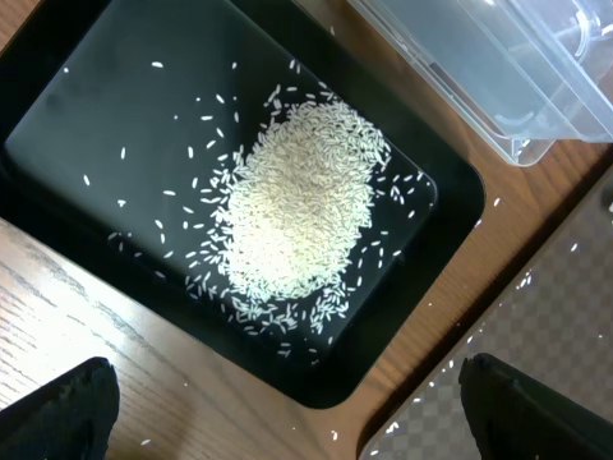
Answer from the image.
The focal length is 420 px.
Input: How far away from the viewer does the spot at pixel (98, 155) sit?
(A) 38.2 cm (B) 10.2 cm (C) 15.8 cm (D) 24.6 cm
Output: (D) 24.6 cm
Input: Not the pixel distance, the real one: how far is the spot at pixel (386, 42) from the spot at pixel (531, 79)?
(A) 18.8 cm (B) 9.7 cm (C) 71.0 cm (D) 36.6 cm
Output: (B) 9.7 cm
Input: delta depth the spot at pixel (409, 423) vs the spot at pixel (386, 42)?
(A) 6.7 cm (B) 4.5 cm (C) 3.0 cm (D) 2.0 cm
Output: (B) 4.5 cm
